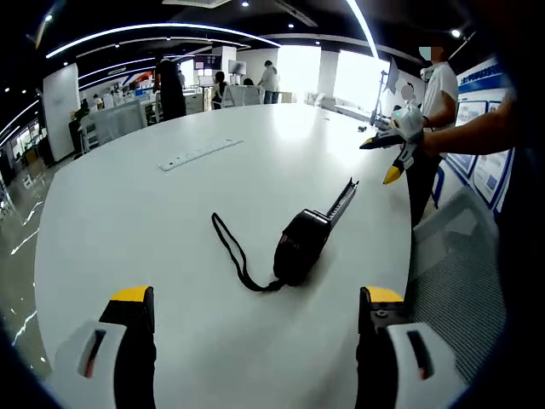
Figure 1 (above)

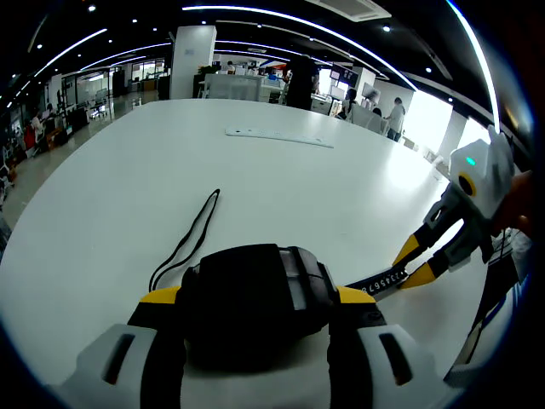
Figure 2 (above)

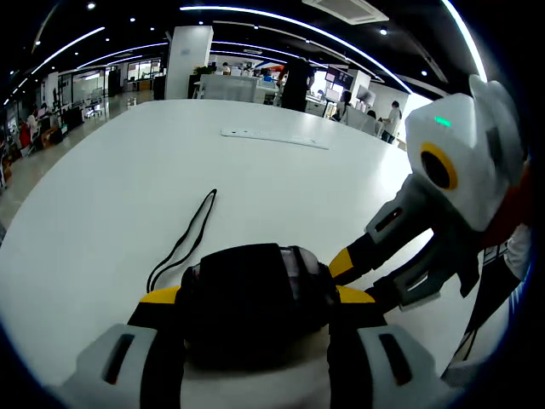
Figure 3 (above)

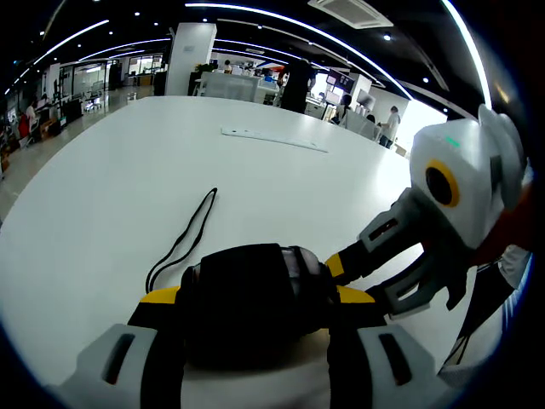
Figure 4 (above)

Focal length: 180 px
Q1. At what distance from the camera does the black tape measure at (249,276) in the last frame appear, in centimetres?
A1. 6.7 cm

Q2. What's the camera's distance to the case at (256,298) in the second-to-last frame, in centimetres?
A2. 6.1 cm

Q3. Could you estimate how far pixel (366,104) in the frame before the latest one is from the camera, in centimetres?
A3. 318.8 cm

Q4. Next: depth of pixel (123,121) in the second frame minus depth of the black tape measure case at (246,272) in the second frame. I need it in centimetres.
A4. 36.2 cm

